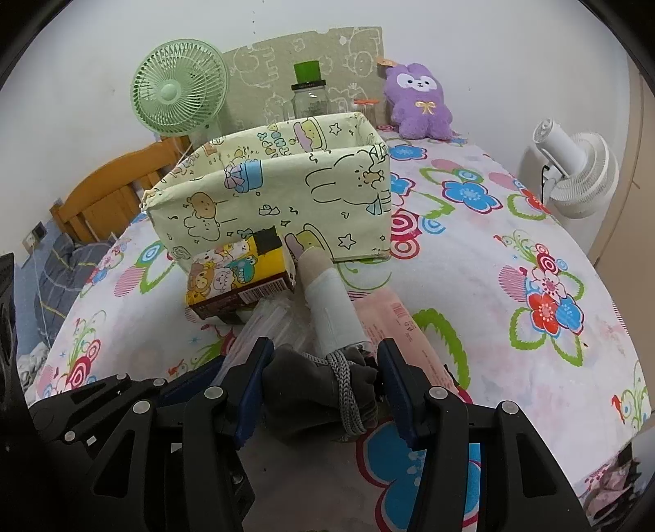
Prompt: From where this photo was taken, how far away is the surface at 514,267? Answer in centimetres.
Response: 18.0 centimetres.

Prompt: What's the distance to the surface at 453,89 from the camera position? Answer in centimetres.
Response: 44.9 centimetres.

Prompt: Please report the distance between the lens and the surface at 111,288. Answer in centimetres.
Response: 25.3 centimetres.

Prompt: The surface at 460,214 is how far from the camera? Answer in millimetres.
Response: 241 millimetres.

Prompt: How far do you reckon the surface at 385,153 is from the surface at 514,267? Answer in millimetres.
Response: 153 millimetres.

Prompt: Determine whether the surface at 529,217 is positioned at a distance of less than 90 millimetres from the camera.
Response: No.

